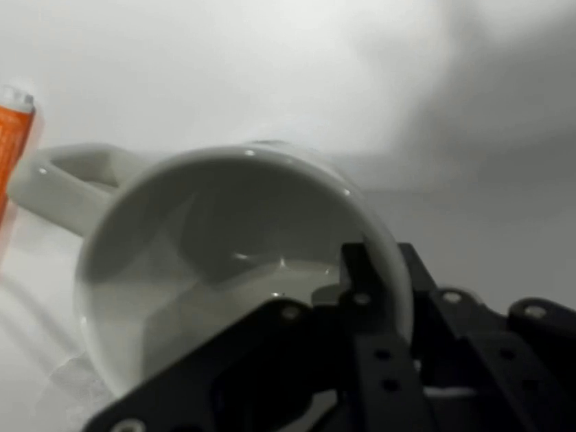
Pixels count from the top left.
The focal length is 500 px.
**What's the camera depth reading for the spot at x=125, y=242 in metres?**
In this image, the depth of the spot at x=125, y=242 is roughly 0.167 metres.

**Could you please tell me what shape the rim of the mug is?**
Round, like a circle

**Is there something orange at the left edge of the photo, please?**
Yes, there is

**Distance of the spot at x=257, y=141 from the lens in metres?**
The image puts the spot at x=257, y=141 at a depth of 0.222 metres.

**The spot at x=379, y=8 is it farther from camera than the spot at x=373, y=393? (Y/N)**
Y

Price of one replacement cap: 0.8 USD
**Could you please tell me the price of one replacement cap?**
0.8 USD

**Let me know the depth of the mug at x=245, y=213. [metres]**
The image puts the mug at x=245, y=213 at a depth of 0.215 metres.

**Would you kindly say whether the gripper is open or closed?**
The gripper appears to be closed on the wall of the mug.

